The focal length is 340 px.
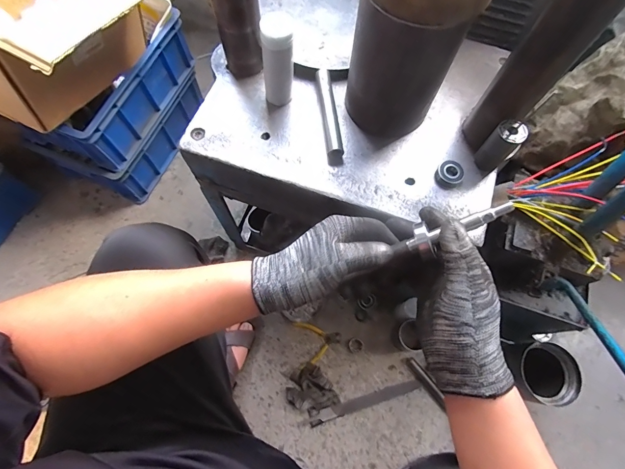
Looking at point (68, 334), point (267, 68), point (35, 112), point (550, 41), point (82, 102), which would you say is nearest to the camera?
point (68, 334)

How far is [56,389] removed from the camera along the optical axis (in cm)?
32.1

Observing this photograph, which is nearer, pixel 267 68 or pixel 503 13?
pixel 267 68

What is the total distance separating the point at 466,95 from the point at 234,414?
59.9cm

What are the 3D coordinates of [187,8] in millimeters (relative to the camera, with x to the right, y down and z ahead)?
(-440, -799, 1195)

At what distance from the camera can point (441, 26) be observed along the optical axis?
0.339 metres

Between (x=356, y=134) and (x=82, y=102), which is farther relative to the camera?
(x=82, y=102)

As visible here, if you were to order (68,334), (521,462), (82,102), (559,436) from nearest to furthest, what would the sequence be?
(521,462) < (68,334) < (82,102) < (559,436)

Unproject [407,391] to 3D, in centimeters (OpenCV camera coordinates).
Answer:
(22.4, 36.8, 78.7)

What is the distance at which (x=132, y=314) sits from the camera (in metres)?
0.308

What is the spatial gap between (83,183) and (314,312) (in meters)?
0.743

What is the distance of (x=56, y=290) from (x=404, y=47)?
43.3 cm

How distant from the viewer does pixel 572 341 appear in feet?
2.811

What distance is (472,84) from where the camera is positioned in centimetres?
55.1

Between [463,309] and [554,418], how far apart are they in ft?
2.570

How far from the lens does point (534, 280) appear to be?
550mm

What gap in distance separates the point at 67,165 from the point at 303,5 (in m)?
0.690

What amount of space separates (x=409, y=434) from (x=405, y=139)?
65.0 cm

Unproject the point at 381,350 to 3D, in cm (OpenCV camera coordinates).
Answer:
(16.8, 28.1, 81.3)

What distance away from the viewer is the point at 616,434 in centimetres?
75.9

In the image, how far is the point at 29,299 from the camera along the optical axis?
0.311 meters

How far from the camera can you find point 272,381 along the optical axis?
79.4 centimetres
